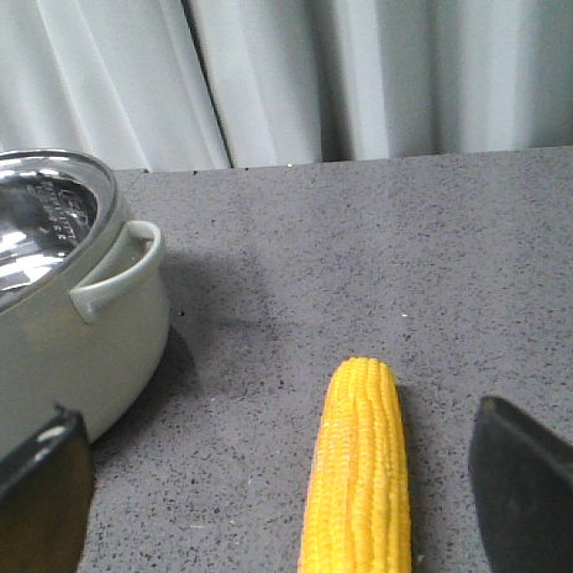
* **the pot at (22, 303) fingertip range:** 0.245 m.
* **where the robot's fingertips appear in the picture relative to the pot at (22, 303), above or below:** Below.
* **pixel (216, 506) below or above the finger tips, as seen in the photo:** Below.
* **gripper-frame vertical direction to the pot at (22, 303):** Down.
